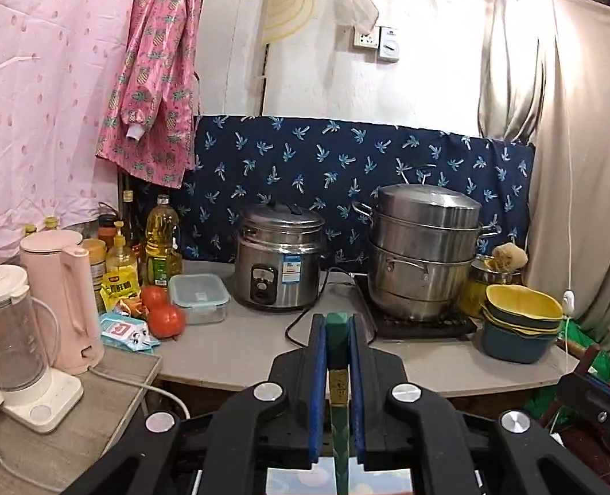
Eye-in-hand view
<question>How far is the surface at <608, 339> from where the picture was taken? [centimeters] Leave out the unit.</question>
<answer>98</answer>
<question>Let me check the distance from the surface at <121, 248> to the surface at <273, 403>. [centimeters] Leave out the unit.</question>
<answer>86</answer>
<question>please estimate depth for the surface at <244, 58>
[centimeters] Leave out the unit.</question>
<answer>110</answer>
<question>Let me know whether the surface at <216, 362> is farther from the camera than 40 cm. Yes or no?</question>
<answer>Yes.</answer>
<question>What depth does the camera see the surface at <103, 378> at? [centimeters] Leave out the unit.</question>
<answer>54</answer>
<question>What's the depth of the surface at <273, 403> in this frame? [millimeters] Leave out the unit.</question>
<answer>77</answer>
